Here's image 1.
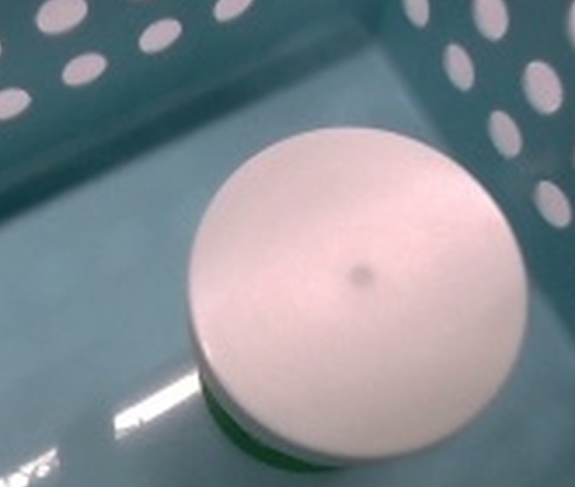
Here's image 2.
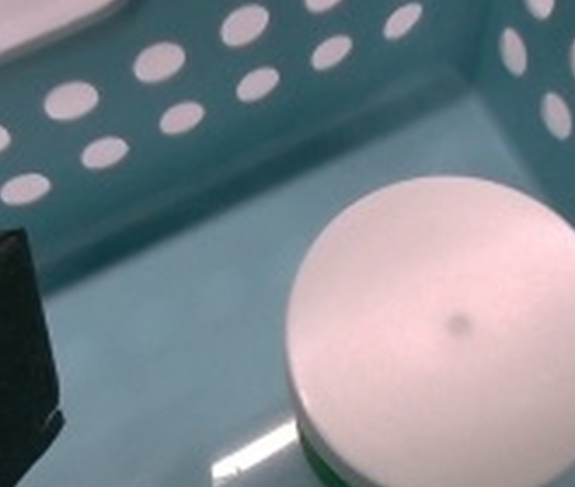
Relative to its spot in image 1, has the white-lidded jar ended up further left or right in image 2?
right

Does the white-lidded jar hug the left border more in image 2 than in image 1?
no

